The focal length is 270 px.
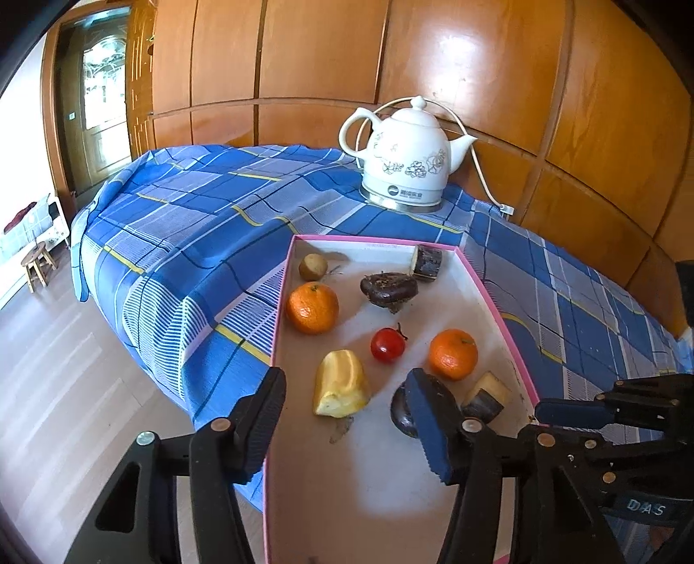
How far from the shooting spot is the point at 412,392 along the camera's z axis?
0.104 m

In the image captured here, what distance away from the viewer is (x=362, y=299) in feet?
0.814

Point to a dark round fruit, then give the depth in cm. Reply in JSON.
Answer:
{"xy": [401, 412], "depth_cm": 14.9}

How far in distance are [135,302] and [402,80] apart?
63.3 cm

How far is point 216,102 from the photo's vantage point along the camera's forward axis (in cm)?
64.1

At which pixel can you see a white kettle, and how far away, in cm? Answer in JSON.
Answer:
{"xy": [406, 161], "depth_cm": 35.7}

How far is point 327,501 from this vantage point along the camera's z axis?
125 mm

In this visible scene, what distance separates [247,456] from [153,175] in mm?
747

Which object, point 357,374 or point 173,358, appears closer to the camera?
point 357,374

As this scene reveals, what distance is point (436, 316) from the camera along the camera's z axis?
9.54 inches

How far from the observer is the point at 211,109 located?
0.664m

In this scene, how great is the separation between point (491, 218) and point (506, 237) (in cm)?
6.6

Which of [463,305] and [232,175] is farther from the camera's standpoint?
[232,175]

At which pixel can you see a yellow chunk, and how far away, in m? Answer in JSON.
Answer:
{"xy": [341, 384], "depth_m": 0.152}

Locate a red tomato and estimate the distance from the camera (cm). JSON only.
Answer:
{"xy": [387, 345], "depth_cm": 18.9}

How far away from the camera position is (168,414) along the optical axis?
606 mm

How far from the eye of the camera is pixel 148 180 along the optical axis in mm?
491

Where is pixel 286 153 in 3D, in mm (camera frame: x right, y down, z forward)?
(-156, -400, 625)

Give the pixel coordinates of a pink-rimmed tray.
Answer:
(499, 313)

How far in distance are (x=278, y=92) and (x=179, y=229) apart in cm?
53.5

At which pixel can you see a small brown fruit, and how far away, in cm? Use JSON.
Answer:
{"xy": [312, 266], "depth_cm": 24.7}

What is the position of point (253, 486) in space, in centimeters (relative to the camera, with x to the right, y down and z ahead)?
(-6.3, 12.7, 14.4)
